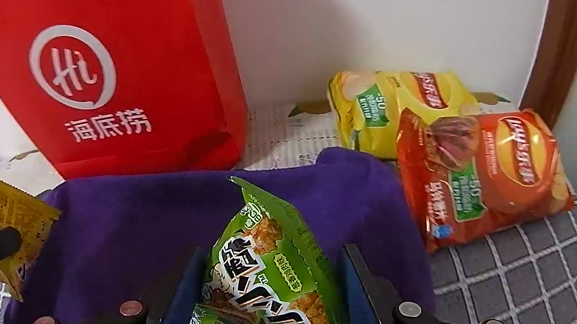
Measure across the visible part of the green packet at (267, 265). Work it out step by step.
Actual size ~ 4.6 cm
Edges: (212, 251), (339, 285)
Size in the image = sqrt((339 - 212)**2 + (285 - 251)**2) = 131 px
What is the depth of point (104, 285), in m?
0.23
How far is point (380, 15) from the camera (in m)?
0.30
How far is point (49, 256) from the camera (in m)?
0.23
